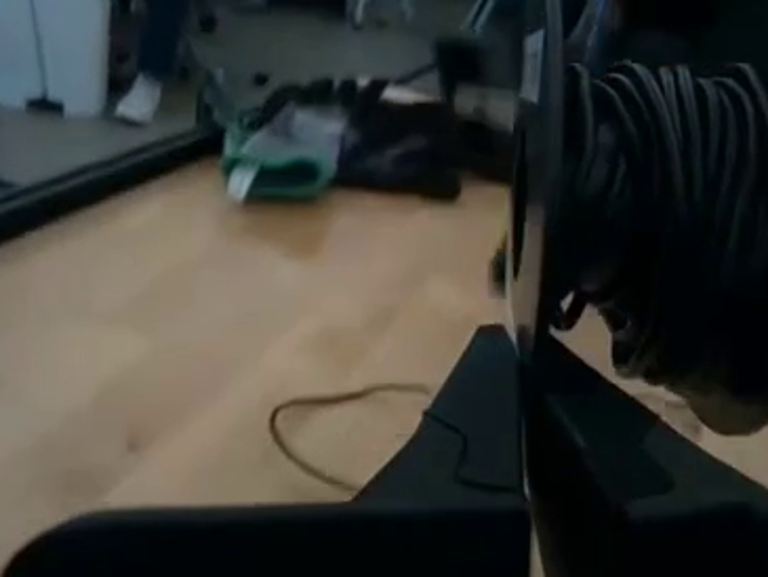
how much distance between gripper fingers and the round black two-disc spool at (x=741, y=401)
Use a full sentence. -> The distance from the fingertips to the round black two-disc spool at (x=741, y=401) is 33 millimeters.
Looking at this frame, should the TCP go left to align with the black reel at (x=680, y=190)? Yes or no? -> No
